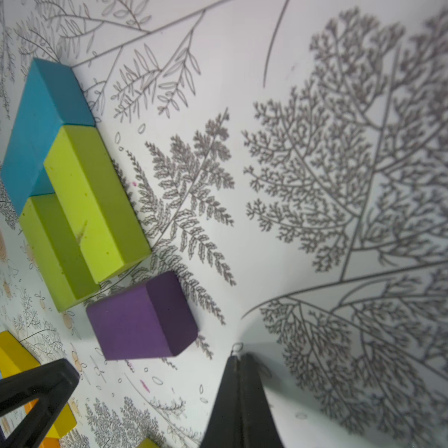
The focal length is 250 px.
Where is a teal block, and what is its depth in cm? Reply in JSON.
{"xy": [52, 106], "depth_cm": 10.3}
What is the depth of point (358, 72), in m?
0.056
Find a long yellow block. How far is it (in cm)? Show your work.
Position in the image: (92, 196)
Endpoints: (61, 126), (124, 269)
Size in the image = √((124 - 61)² + (269 - 126)²) = 156 px
Real size ≈ 6.0 cm
Depth = focal length × real size / size in the image = 250 × 6.0 / 156 = 9.6 cm
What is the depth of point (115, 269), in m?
0.104
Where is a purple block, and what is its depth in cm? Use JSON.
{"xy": [142, 321], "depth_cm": 10.1}
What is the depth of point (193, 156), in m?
0.087
